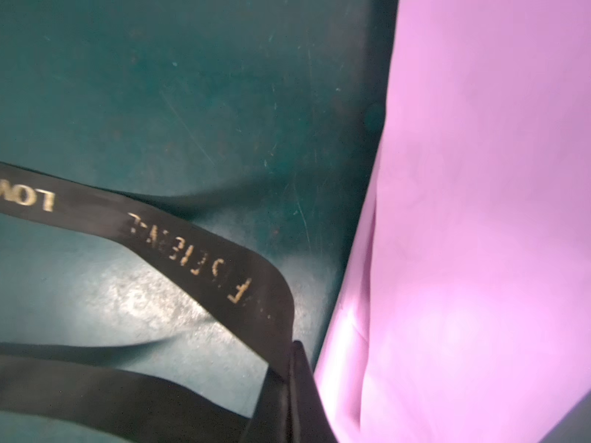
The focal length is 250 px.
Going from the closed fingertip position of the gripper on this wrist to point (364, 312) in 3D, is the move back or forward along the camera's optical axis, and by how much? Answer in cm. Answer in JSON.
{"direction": "forward", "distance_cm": 5.5}

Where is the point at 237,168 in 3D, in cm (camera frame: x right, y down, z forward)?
(-3.3, -2.8, 13.8)

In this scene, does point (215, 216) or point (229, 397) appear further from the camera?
point (229, 397)

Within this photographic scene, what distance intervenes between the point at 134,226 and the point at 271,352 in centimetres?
9.9

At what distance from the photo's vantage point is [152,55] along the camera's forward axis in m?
0.12

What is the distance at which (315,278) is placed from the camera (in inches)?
6.11

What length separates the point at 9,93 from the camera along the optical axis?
12.0 centimetres

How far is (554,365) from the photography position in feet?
0.48

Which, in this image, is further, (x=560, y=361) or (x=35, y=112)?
(x=560, y=361)

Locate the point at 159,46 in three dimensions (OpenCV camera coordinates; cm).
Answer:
(-7.1, -8.5, 12.4)

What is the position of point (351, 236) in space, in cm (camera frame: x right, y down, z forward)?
(3.3, 0.8, 15.2)

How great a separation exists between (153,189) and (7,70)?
8.8cm

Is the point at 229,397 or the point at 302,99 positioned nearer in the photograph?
the point at 302,99

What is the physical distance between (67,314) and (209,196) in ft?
0.34

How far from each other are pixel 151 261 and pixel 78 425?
0.11m

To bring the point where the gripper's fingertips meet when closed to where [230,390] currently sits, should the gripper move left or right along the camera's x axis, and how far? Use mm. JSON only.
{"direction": "left", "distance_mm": 38}

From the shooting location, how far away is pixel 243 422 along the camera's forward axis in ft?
0.49

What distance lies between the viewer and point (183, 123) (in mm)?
131

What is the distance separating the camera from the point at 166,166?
0.439 ft

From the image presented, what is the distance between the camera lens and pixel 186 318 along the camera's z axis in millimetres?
150

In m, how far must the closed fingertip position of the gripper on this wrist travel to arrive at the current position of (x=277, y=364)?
0.01

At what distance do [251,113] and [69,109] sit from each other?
95 millimetres

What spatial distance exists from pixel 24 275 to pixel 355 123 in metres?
0.20

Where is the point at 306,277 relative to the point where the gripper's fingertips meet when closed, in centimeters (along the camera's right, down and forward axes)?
(1.1, -1.6, 5.9)

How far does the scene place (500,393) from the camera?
14.8cm
